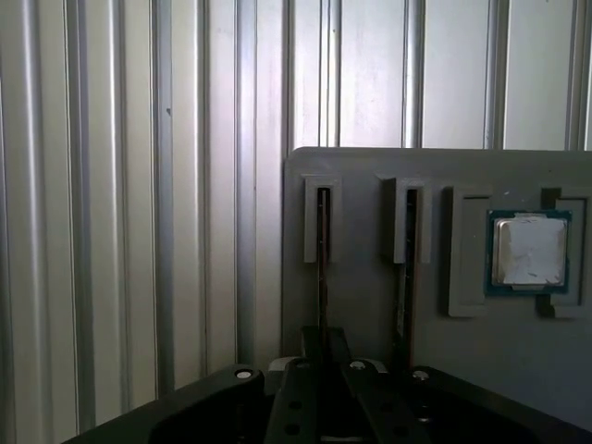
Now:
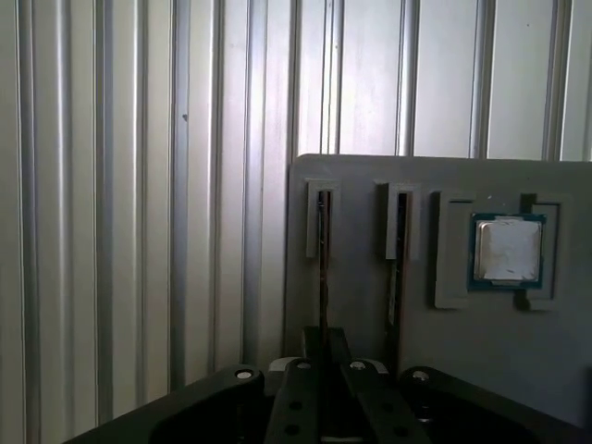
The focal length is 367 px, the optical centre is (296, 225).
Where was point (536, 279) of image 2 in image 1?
[561, 283]
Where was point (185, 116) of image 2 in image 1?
[169, 110]
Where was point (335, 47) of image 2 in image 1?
[332, 31]
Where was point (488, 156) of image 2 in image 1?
[505, 147]
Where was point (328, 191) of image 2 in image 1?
[328, 188]
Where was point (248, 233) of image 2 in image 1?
[240, 236]
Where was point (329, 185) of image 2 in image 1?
[329, 181]
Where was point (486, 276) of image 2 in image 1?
[505, 280]
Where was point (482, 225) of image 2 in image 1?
[500, 223]
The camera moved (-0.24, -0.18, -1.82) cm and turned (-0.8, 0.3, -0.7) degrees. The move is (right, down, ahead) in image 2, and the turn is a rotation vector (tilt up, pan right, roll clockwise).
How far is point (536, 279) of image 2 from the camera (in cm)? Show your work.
In image 1: (561, 283)
Lens distortion: small
With the camera's turn undone = (561, 283) rotated by (0.8, -0.3, 0.7) degrees = (557, 281)
Parallax in x = 557 − 536 = 21 px
Pixels from centre = 557 − 296 = 261 px
Depth = (focal length × move right − pixels from centre × move ahead) / parallax = (367 × (-0.24) − 261 × (-1.82)) / 21 = (-88.08 − (-475.02)) / 21 = 386.94 / 21 = 18.4 cm
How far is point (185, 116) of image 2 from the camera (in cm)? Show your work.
In image 1: (169, 110)
Lens distortion: small
With the camera's turn undone = (169, 110) rotated by (0.8, -0.3, 0.7) degrees = (168, 103)
Parallax in x = 168 − 185 = -17 px
Pixels from centre = 168 − 296 = -128 px
Depth = (focal length × move right − pixels from centre × move ahead) / parallax = (367 × (-0.24) − (-128) × (-1.82)) / (-17) = (-88.08 − 232.96) / (-17) = -321.04 / (-17) = 18.9 cm
